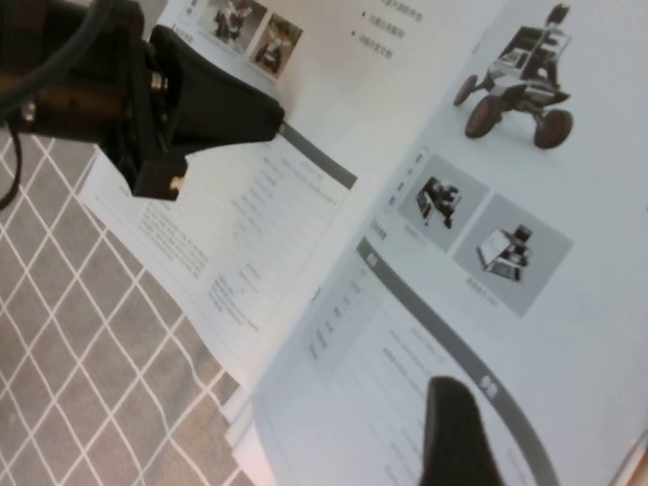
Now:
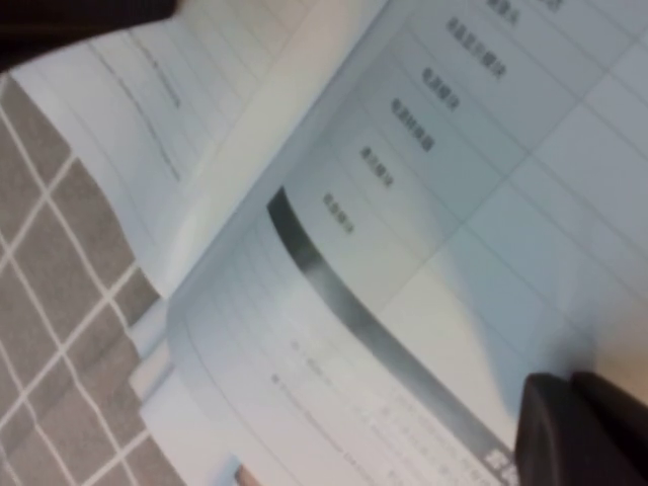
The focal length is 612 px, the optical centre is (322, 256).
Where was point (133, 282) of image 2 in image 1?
[223, 379]
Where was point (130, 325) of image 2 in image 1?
[222, 405]
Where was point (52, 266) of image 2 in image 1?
[169, 379]
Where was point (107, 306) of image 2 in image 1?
[207, 395]
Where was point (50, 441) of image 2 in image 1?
out of view
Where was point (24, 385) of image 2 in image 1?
[140, 468]
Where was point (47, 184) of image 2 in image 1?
[169, 328]
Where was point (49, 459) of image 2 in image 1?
out of view
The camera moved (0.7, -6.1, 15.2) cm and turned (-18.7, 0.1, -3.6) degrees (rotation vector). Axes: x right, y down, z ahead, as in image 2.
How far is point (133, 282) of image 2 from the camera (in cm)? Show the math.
Match in image 1: (223, 379)
Lens distortion: small
With the camera's turn undone = (223, 379) rotated by (18.7, -0.1, 3.6) degrees = (222, 171)
Shift in y = 171 - 282 = -111 px
Pixels from centre = 171 - 256 = -85 px
Depth = (focal length * move down - pixels from centre * move ahead) / shift = (612 * (-6.1) - (-85) * 15.2) / (-111) = (-3733.2 - (-1292)) / (-111) = -2441.2 / (-111) = 22.0 cm
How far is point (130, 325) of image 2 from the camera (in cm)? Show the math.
Match in image 1: (222, 405)
Lens distortion: small
With the camera's turn undone = (222, 405) rotated by (18.7, -0.1, 3.6) degrees = (220, 196)
Shift in y = 196 - 325 = -129 px
Pixels from centre = 196 - 256 = -60 px
Depth = (focal length * move down - pixels from centre * move ahead) / shift = (612 * (-6.1) - (-60) * 15.2) / (-129) = (-3733.2 - (-912)) / (-129) = -2821.2 / (-129) = 21.9 cm
